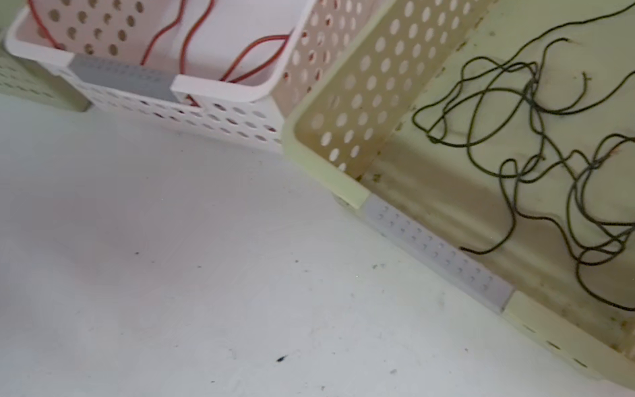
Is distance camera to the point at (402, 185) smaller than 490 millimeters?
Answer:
Yes
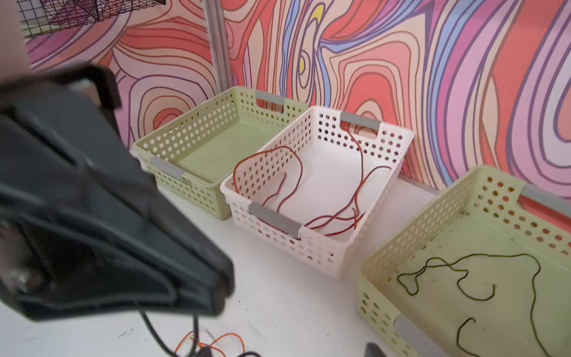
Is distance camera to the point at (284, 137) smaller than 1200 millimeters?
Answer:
Yes
